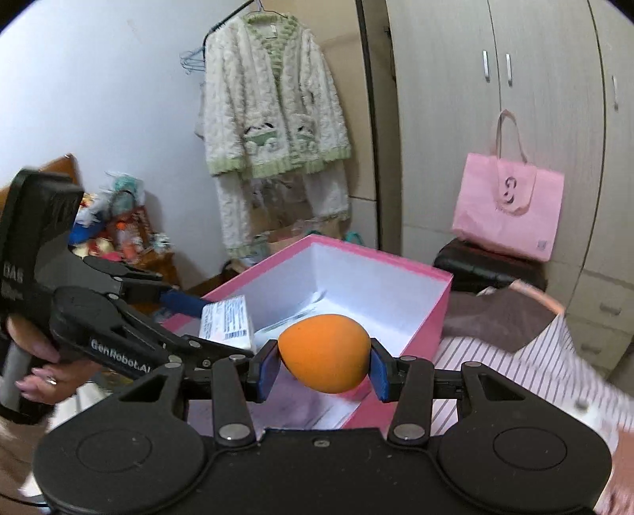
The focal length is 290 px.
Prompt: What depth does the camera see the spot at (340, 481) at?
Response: approx. 4.5 cm

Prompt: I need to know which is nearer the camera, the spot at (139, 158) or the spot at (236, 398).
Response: the spot at (236, 398)

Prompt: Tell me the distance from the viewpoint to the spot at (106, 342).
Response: approx. 11.7 cm

